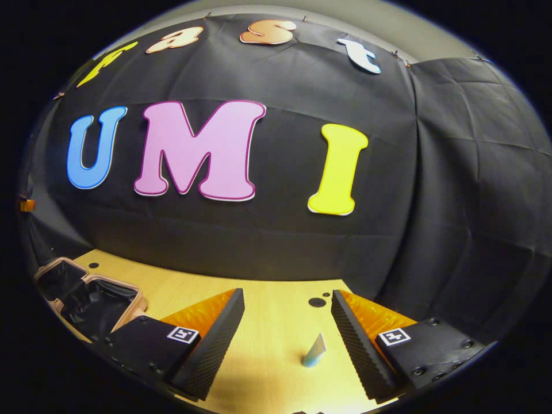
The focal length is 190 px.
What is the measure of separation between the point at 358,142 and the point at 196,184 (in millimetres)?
509

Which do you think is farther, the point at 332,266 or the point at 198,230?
the point at 332,266

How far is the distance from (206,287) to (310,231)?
402 millimetres

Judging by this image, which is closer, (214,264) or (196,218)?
(196,218)

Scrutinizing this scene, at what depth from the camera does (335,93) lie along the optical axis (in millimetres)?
482

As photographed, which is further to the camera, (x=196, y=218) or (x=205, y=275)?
(x=205, y=275)

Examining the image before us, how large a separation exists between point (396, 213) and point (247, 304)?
25.22 inches

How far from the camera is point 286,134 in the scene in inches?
18.84

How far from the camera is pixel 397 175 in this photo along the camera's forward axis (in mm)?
574

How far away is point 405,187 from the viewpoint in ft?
1.93

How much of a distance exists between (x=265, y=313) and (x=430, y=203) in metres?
0.74

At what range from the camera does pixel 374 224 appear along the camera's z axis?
1.939 ft

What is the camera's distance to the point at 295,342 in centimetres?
32.2

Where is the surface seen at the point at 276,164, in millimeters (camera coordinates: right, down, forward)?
(0, -131, 491)

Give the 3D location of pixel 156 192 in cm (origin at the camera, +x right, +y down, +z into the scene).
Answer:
(-35.1, -5.1, 45.4)

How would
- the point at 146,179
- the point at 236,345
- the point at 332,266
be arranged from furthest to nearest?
the point at 332,266 > the point at 146,179 > the point at 236,345

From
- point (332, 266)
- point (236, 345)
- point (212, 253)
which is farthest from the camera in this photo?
point (332, 266)

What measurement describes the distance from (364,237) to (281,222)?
314mm

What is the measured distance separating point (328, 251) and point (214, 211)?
39.5cm

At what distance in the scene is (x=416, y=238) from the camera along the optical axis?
0.57 metres

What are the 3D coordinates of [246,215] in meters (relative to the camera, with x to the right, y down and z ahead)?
(-0.084, 0.026, 0.514)

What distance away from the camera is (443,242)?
48.4 centimetres

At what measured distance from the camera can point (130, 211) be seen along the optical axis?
1.514 ft
